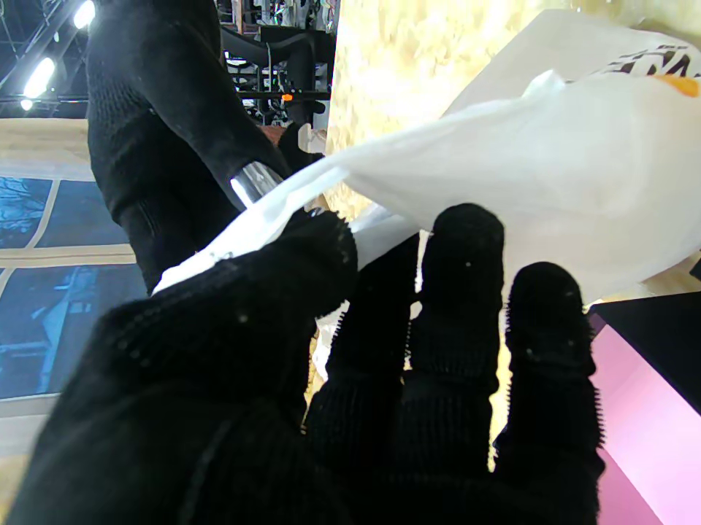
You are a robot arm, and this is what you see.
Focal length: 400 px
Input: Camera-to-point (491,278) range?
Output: 0.111 m
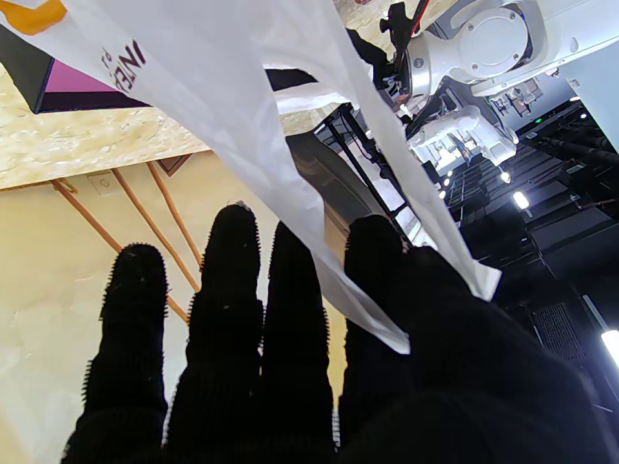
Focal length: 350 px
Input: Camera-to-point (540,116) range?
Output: 3.471 m
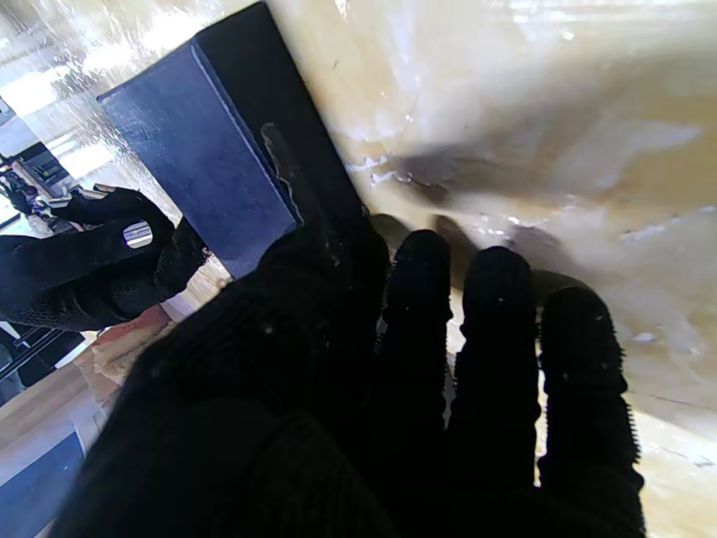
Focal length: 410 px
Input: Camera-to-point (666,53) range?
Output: 0.062 m
